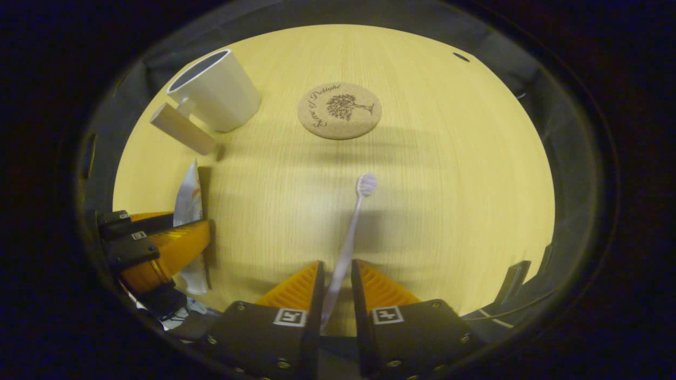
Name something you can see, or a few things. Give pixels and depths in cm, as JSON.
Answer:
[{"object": "cork coaster", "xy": [339, 110], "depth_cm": 15.3}, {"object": "tabletop", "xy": [449, 173], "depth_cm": 14.2}, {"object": "toothbrush", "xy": [352, 233], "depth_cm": 13.0}, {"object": "white cup", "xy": [215, 96], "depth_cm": 9.8}]

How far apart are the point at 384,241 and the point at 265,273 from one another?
10.7 cm

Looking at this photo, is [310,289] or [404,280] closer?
[310,289]

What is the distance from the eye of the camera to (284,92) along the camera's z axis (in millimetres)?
167

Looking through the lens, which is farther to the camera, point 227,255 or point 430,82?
point 430,82

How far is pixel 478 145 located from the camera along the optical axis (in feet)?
0.491

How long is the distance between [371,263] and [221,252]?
138 millimetres

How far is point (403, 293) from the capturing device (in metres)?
0.081

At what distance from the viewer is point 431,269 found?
123mm

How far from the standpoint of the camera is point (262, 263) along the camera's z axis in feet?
0.416

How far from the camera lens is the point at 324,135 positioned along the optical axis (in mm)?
147

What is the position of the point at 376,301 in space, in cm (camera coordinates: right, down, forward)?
(2.2, 7.0, 7.6)

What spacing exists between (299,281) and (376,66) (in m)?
0.292

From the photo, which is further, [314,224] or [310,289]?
[314,224]

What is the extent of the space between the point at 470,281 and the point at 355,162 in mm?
184

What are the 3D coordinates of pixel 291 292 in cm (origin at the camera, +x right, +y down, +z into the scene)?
(-2.8, 7.1, 8.7)

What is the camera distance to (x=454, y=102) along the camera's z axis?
0.165 m

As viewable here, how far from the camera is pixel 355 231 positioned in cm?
13.2
